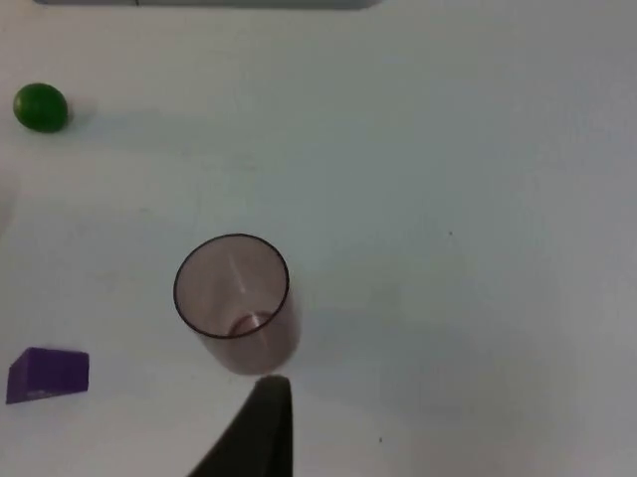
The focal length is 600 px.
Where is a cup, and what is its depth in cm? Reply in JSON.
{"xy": [234, 299], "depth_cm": 43.4}
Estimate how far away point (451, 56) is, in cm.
57.3
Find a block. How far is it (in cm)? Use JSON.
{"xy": [49, 374], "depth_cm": 42.0}
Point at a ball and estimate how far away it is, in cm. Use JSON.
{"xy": [40, 108], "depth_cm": 53.7}
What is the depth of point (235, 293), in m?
0.430
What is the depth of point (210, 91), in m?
0.574
